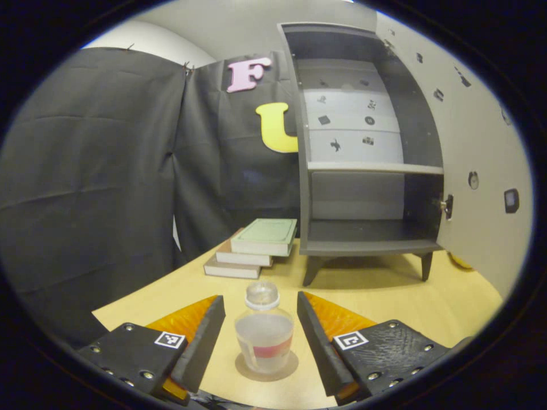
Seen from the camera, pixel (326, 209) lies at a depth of 65.3 centimeters.
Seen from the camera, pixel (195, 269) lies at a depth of 55.0 centimeters.
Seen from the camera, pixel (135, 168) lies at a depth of 70.5 centimeters.
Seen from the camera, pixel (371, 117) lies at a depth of 57.6 centimeters.
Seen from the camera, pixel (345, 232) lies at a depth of 50.5 centimeters.
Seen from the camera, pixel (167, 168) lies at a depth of 91.4 centimeters.
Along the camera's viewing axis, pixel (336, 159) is 65.0 centimeters out.
